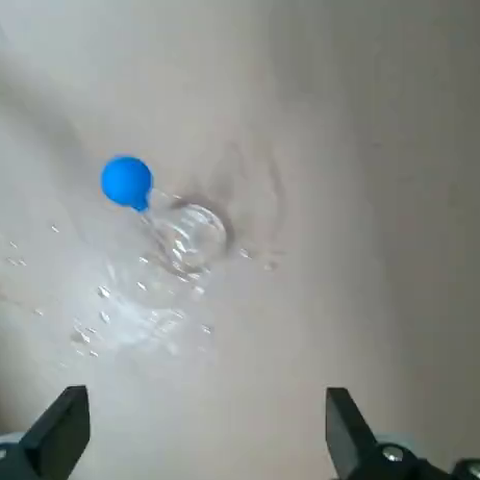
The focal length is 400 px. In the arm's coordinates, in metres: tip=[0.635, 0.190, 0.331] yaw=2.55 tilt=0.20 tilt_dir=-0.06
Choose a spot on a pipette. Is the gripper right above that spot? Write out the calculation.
Pipette: pixel (126, 180)
Spot straight below the gripper: (273, 238)
Offset right in the picture ≈ -0.081 m
Offset up in the picture ≈ 0.076 m
Picture right, in the arm's axes = (cos(yaw), sin(yaw)) = (cos(2.55), sin(2.55)) = (-0.830, 0.558)
Picture up, in the arm's axes = (-sin(yaw), cos(yaw)) = (-0.558, -0.830)
Move = offset right × picture right + offset up × picture up = -0.081 × (-0.830, 0.558) + 0.076 × (-0.558, -0.830) = (0.025, -0.108) m
Target = tip + move = (0.635, 0.190) + (0.025, -0.108) = (0.660, 0.082) m
Distance to move = √(0.025² + (-0.108)²) = 0.111 m
Lined up (within 0.02 m)? 0.111 ≥ 0.02, so no
